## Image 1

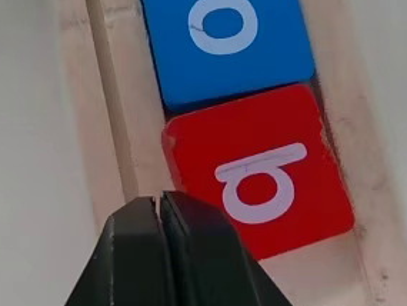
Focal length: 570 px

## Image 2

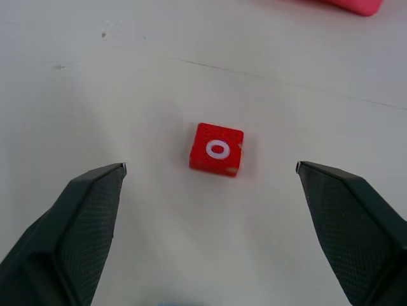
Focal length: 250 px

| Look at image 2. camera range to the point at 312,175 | 92 mm |
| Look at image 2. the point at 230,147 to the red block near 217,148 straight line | 9 mm |
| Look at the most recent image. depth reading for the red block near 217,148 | 171 mm |
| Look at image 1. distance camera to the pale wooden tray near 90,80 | 119 mm |
